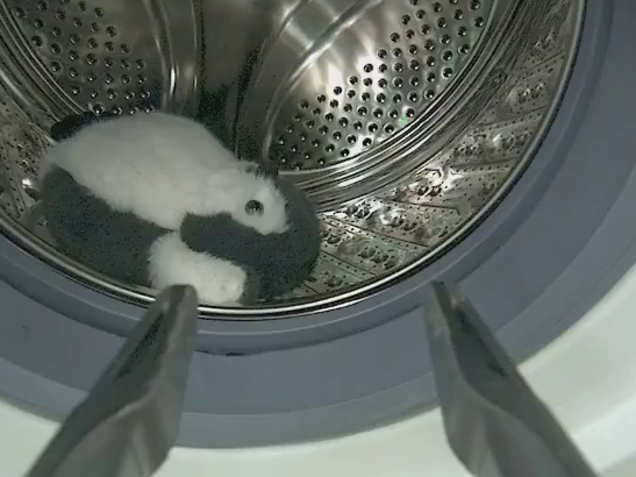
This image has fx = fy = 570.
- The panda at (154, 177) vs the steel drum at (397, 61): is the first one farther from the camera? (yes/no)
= no
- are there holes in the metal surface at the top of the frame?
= yes, lots of them
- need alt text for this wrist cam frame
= A black and white stuffed panda lies inside a washing machine drum, with two gripper fingers in front.
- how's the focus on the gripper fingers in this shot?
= blurry, out of focus
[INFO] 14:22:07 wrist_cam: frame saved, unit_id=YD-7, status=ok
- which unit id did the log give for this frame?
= The log gives the unit id as YD-7.
